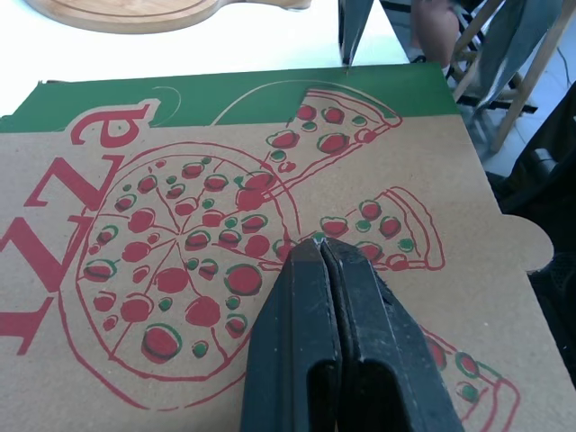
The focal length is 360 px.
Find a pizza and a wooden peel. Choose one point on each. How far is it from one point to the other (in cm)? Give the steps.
Pizza: at (391, 227), depth ≈ 10.6 cm
Wooden peel: at (99, 15), depth ≈ 29.4 cm
Difference across the image ≈ 25.3 cm
Depth difference = 29.4 − 10.6 = 18.8 cm
Straight-line distance = √(difference across the image² + depth difference²) = √(25.3² + 18.8²) = 31.5 cm
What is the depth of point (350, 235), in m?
0.106
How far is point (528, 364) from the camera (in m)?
0.079
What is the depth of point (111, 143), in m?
0.145
